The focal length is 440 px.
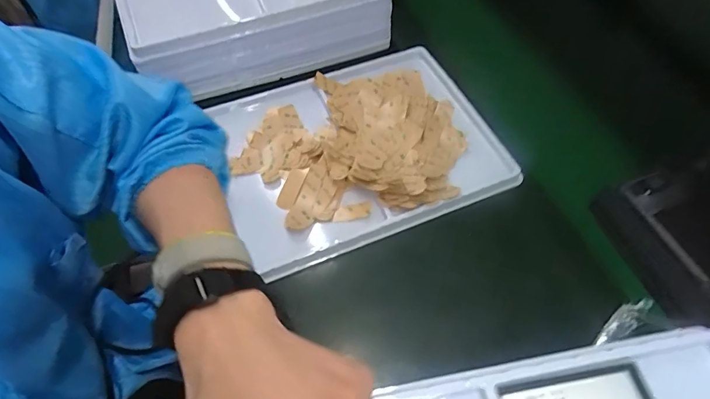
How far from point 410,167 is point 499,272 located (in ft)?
0.507

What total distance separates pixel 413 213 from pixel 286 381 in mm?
276

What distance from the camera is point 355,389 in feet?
0.720

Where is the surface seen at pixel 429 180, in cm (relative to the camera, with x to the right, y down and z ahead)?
(8.1, -2.1, 48.0)

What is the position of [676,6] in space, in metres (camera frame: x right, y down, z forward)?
(0.714, -0.428, 0.983)

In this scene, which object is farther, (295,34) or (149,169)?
(295,34)

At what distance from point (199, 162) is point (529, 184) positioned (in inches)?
13.84

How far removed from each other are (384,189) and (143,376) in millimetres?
301

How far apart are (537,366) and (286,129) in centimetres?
37.7

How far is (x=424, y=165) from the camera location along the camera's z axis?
495 millimetres

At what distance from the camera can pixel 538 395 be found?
0.274m

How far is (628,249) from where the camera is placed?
1.503 feet

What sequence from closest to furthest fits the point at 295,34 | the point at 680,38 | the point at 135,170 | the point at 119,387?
the point at 135,170
the point at 119,387
the point at 295,34
the point at 680,38

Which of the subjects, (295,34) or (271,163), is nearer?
(271,163)

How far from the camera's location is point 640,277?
1.473ft

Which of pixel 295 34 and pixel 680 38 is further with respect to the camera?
pixel 680 38

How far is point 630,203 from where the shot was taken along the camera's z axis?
1.511ft

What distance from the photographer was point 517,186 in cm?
50.0

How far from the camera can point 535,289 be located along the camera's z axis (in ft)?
1.592

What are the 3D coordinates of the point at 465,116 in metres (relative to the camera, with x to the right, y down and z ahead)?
(0.136, -0.102, 0.545)

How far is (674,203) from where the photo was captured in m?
0.472

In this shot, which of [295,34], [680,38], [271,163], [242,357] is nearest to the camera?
[242,357]

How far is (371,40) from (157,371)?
18.83 inches
